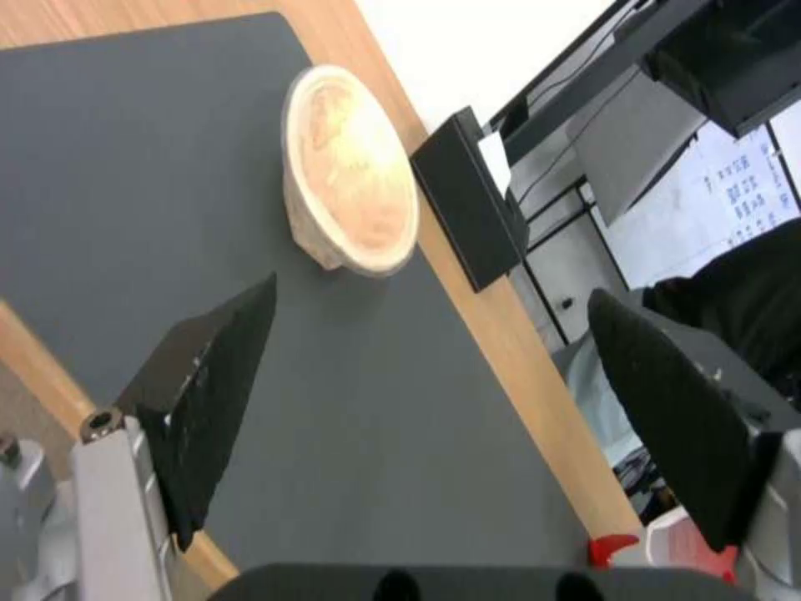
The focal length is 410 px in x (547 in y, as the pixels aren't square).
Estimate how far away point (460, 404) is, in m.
0.50
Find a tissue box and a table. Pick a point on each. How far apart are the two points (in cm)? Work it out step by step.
Tissue box: pixel (467, 204), depth ≈ 62.1 cm
Table: pixel (510, 334), depth ≈ 72.0 cm
Offset in the image plane ≈ 18.1 cm
Depth offset = 72.0 - 62.1 = 9.9 cm
Straight-line distance = √(offset in the image plane² + depth offset²) = √(18.1² + 9.9²) = 20.6 cm
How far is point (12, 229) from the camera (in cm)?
20.8
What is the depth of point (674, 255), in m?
2.54
